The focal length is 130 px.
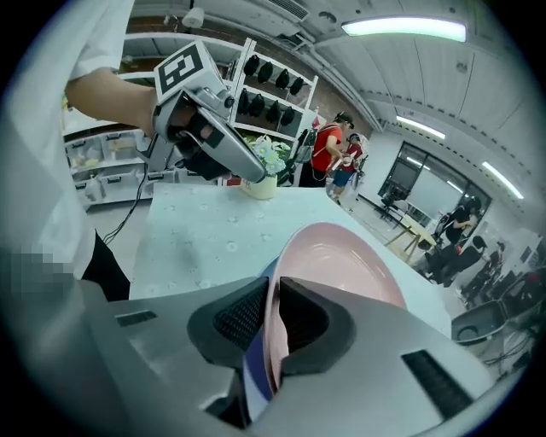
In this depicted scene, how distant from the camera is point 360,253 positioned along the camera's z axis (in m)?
0.17

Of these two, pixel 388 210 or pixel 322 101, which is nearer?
pixel 322 101

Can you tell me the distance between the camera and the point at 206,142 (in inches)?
4.76

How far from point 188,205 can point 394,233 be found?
156.84 inches

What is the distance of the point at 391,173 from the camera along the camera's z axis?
3506 millimetres

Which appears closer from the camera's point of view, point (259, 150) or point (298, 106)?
point (259, 150)

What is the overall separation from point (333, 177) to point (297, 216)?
285.7 cm

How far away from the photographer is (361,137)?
304.4 centimetres

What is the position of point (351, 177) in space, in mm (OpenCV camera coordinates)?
(1743, -837, 2642)

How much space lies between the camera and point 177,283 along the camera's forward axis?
0.502 feet

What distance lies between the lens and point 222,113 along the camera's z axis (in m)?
0.14

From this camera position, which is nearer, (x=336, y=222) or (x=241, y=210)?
(x=241, y=210)

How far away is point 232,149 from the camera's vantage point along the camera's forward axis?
129 millimetres

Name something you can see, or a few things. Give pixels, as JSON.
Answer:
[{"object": "pink plate", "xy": [341, 265]}, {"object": "blue plate", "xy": [254, 367]}]

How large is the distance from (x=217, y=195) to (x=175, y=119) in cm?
27.7

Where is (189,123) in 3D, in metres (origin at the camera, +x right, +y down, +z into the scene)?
(-0.098, -0.105, 0.115)

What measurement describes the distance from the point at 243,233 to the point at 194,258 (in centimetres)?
11.1

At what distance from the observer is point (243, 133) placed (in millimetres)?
1655
